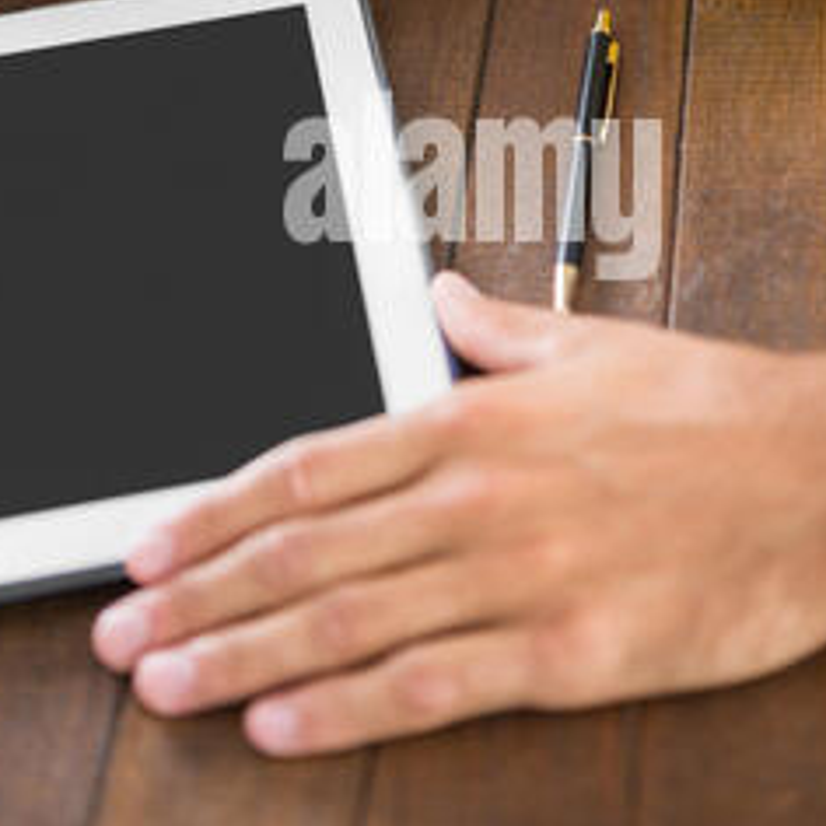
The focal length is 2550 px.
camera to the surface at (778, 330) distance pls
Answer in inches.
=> roughly 30.5 inches
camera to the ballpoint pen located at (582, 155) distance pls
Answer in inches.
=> roughly 32.1 inches
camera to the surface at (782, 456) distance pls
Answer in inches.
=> roughly 28.1 inches
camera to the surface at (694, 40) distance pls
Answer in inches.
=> roughly 33.4 inches
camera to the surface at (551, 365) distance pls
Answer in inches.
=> roughly 29.2 inches
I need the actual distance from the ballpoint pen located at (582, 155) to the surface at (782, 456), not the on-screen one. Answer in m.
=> roughly 0.143 meters
